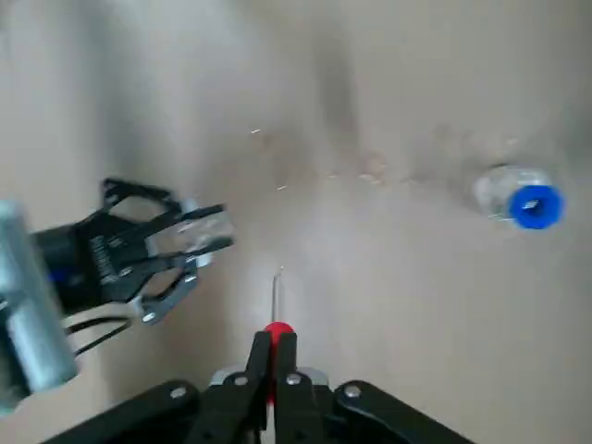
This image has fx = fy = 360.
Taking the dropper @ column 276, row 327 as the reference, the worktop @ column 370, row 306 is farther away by 297 millimeters.
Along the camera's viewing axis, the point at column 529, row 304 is 387 millimeters out.
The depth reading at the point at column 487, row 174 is 372 millimeters.
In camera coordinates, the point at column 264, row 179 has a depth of 458 millimeters.
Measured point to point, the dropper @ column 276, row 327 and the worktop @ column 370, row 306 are 319 millimeters apart.
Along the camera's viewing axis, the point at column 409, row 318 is 433 millimeters out.
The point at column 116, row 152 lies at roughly 524 millimeters from the camera.
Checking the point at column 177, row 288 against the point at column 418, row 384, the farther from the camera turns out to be the point at column 418, row 384.
